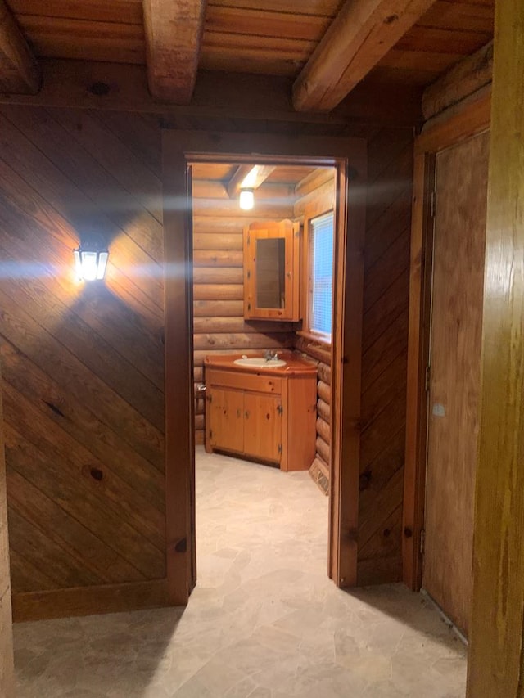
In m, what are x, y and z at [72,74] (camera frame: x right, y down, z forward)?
(-0.82, -1.19, 2.28)

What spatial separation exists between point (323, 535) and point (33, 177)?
2.62 m

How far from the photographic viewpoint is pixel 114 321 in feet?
8.08

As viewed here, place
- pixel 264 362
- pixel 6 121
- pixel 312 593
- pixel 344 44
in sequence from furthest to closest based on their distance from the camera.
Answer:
pixel 264 362 → pixel 312 593 → pixel 6 121 → pixel 344 44

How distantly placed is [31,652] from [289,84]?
9.18 ft

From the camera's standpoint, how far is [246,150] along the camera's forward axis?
8.23 ft

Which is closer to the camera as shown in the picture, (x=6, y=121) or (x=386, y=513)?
(x=6, y=121)

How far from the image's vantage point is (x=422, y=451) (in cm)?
269

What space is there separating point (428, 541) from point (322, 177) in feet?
9.65

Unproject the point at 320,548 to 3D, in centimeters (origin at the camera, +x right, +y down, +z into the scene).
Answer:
(36, 121, 320)

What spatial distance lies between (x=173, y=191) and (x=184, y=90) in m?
0.43

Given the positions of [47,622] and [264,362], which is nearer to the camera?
[47,622]

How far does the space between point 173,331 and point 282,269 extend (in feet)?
9.14

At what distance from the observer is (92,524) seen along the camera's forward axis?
2.54 m

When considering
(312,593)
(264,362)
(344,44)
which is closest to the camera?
(344,44)

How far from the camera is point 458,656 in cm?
226

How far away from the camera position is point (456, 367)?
2.42m

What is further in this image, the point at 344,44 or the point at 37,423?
the point at 37,423

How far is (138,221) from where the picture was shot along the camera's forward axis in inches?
96.0

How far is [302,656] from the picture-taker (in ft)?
7.43

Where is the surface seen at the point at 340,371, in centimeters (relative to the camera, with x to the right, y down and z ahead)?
(40, 11, 271)

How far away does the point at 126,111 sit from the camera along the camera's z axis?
2.36 meters

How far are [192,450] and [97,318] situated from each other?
0.82 meters
